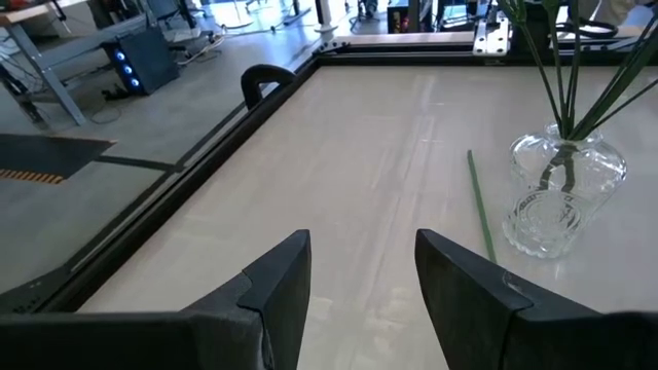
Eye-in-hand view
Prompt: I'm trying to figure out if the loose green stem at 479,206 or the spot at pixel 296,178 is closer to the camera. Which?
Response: The loose green stem at 479,206

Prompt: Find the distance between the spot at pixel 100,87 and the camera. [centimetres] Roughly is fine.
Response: 336 cm

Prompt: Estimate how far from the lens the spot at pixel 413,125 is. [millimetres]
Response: 447 mm

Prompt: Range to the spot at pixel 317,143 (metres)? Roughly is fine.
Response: 0.45 m

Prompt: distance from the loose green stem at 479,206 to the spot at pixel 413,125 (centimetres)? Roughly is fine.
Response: 17 cm

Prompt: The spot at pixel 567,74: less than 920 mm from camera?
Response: Yep

